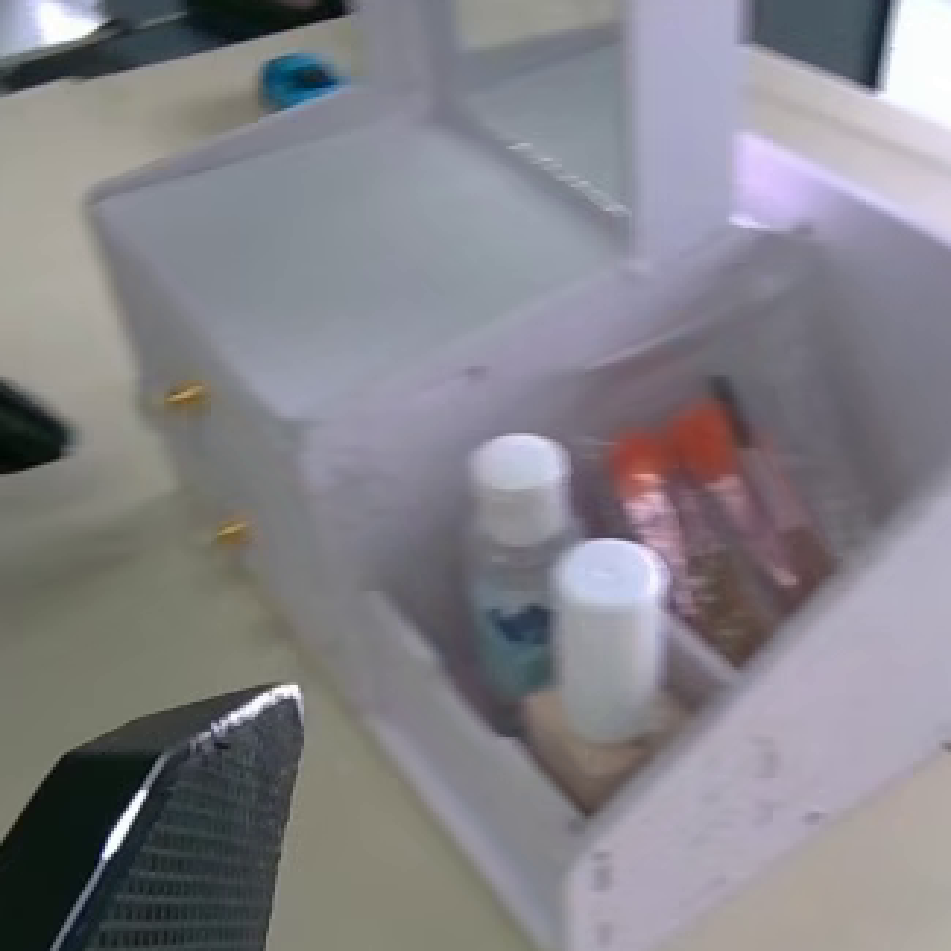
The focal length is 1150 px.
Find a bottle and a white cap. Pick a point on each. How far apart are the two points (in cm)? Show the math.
Bottle: pixel (516, 475), depth ~ 30.9 cm
White cap: pixel (607, 580), depth ~ 27.2 cm
Difference in the image plane ~ 3.8 cm
Depth difference = 30.9 - 27.2 = 3.7 cm
Total distance = sqrt(difference in the image plane**2 + depth difference**2) = sqrt(3.8**2 + 3.7**2) = 5.3 cm
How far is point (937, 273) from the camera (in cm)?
33.7
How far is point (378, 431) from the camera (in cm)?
31.9
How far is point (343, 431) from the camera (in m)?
0.312
